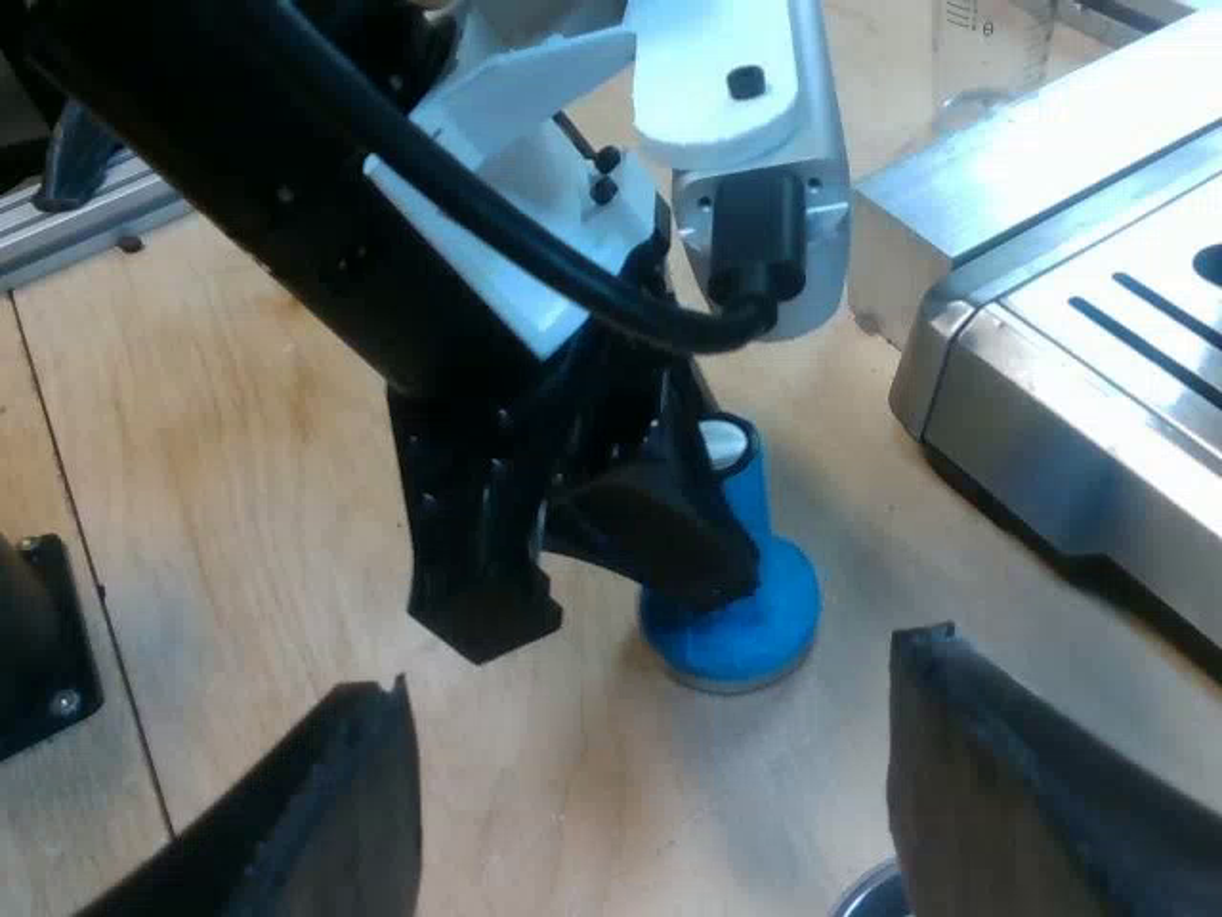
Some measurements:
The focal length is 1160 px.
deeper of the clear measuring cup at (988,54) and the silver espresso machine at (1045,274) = The clear measuring cup.
